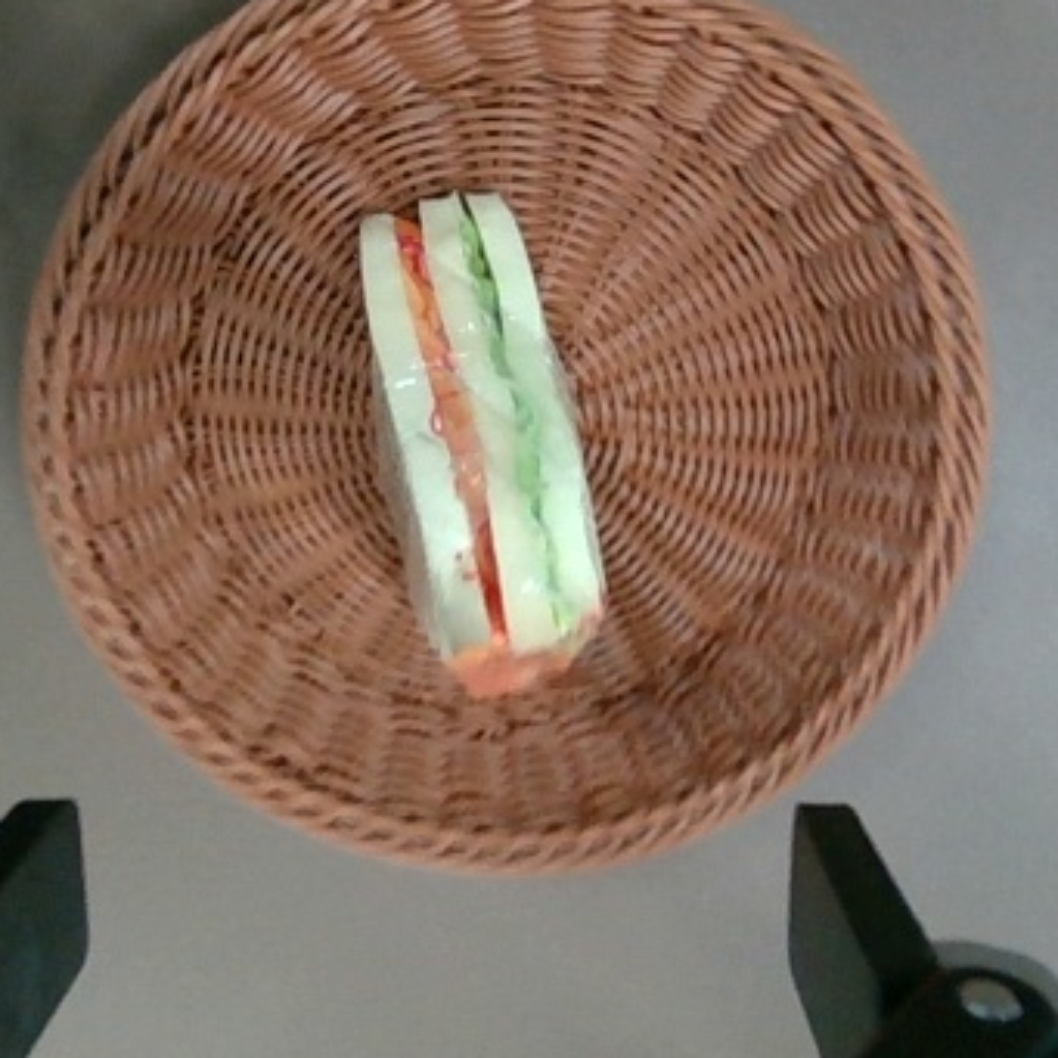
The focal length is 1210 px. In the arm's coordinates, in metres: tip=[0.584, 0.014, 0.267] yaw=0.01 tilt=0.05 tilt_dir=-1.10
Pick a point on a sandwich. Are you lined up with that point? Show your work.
Sandwich: pixel (482, 451)
Going straight down, the gripper lands at: (471, 513)
Error right in the picture ≈ 0.003 m
Error up in the picture ≈ 0.013 m
Picture right, in the arm's axes = (cos(yaw), sin(yaw)) = (cos(0.01), sin(0.01)) = (1.000, 0.010)
Picture up, in the arm's axes = (-sin(yaw), cos(yaw)) = (-0.010, 1.000)
Move = error right · picture right + error up · picture up = 0.003 · (1.000, 0.010) + 0.013 · (-0.010, 1.000) = (0.003, 0.013) m
New position = tip + move = (0.584, 0.014) + (0.003, 0.013) = (0.587, 0.027) m
Length of the move = √(0.003² + 0.013²) = 0.013 m
Lined up (within 0.02 m)? 0.013 < 0.02, so yes
